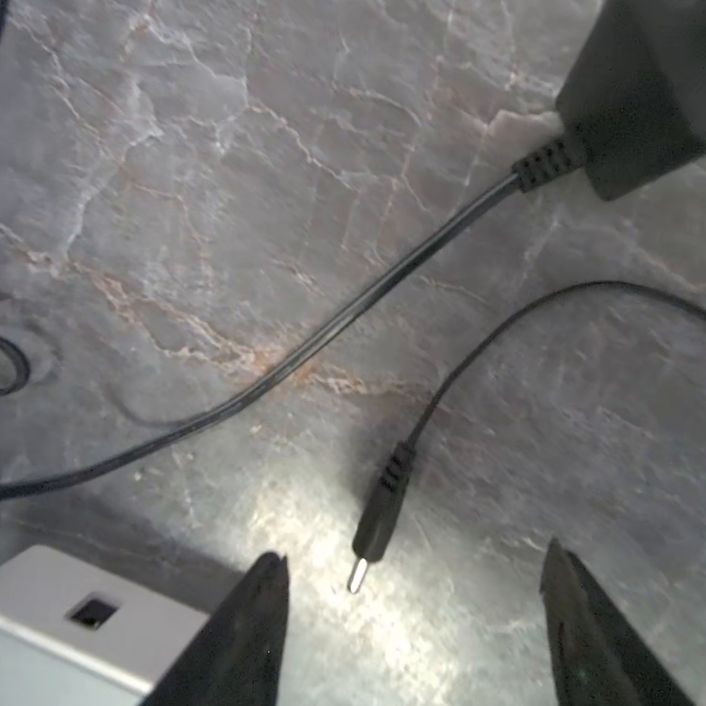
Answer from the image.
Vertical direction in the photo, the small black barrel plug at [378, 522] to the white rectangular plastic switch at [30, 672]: down.
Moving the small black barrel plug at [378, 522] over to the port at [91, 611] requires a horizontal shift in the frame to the left.
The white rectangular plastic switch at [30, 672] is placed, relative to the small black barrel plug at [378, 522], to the left in this shot.
